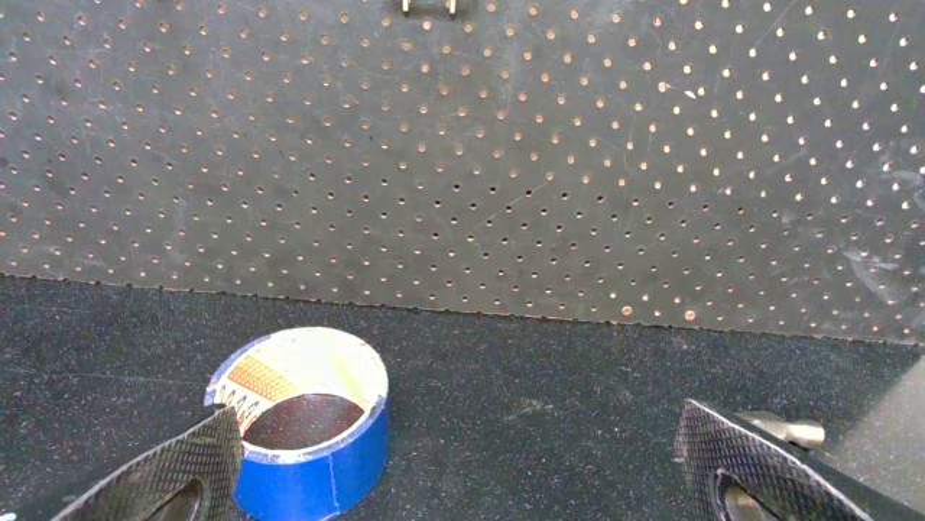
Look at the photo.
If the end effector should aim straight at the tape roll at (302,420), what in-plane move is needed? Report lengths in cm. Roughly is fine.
10 cm left, then 14 cm down
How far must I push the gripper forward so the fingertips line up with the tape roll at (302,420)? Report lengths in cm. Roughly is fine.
13 cm
